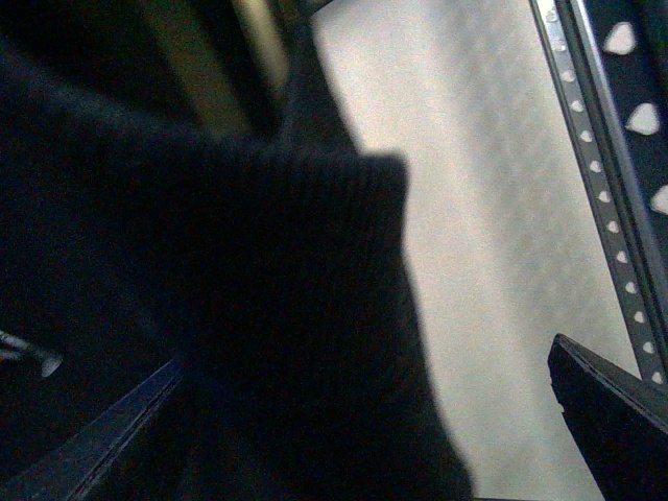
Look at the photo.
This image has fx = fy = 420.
Query: The rail located at (615,157) is how far from the camera? No need to be exact.
Result: 27 centimeters
Query: Please identify which of pixel (594,65) and pixel (571,403) is nearest the camera.
Result: pixel (571,403)
Query: Which is nearer to us in this shot, pixel (587,402) or pixel (45,473)?
Result: pixel (45,473)
